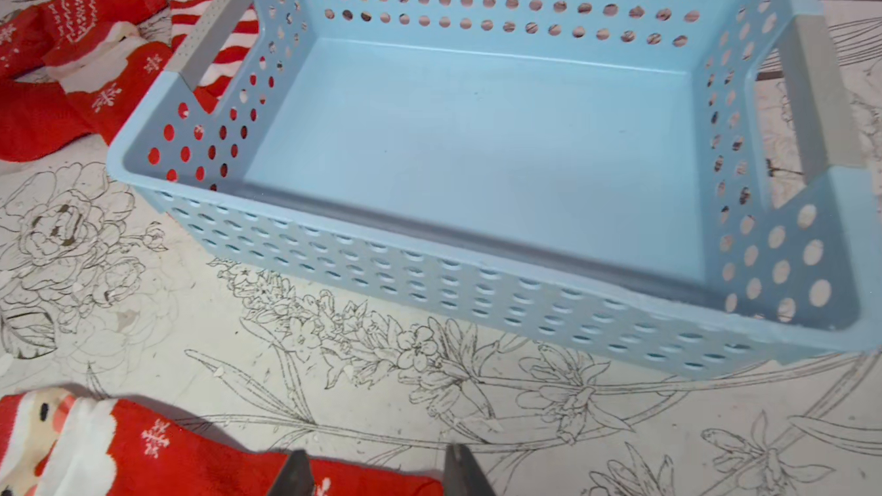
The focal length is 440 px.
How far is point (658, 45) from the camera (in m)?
0.280
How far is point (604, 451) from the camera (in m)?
0.194
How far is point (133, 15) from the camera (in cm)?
40.5
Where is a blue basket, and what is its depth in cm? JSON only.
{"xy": [477, 142], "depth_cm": 28.4}
